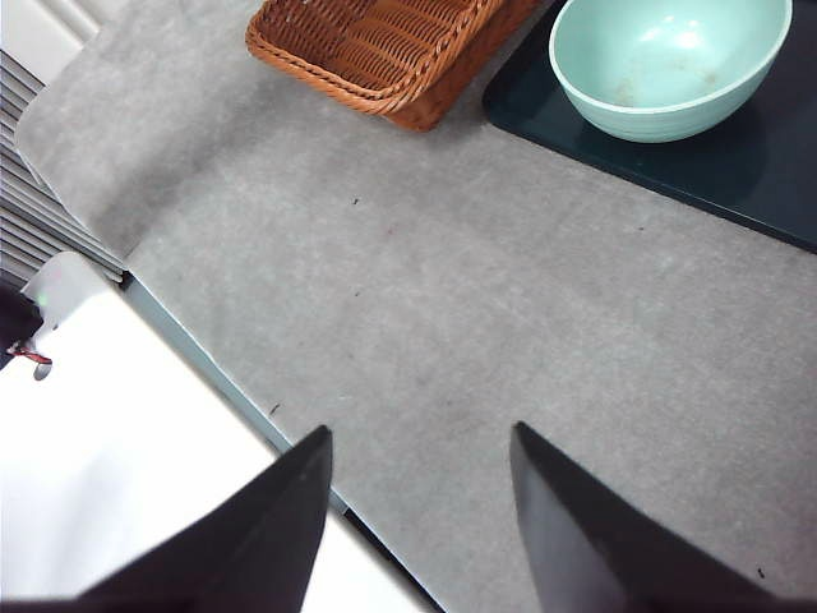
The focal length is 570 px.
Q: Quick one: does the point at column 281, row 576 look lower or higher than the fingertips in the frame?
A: lower
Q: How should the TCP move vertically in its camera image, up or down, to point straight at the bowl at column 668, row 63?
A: up
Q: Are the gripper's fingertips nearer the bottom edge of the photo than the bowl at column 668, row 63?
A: yes
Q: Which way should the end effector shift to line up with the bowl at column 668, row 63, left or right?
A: right
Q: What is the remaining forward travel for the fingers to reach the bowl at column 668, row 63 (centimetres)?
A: ~29.0 cm
